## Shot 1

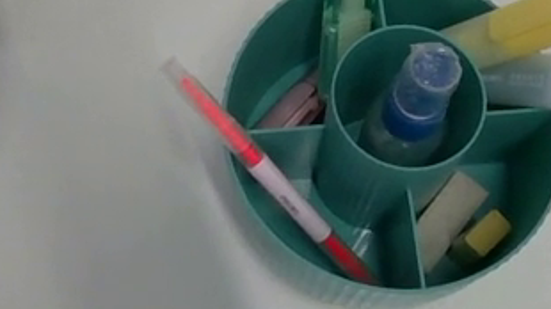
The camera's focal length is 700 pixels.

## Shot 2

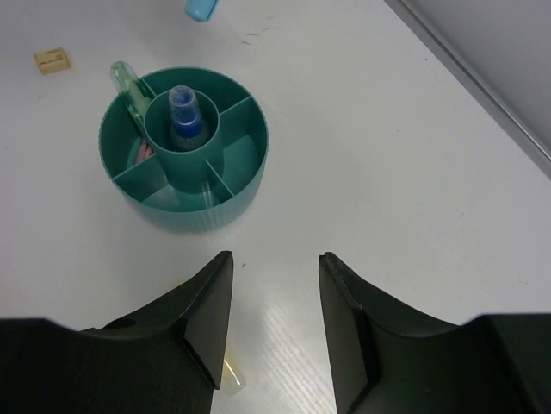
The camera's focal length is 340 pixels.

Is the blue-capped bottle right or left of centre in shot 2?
left
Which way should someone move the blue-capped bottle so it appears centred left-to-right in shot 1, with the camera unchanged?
left
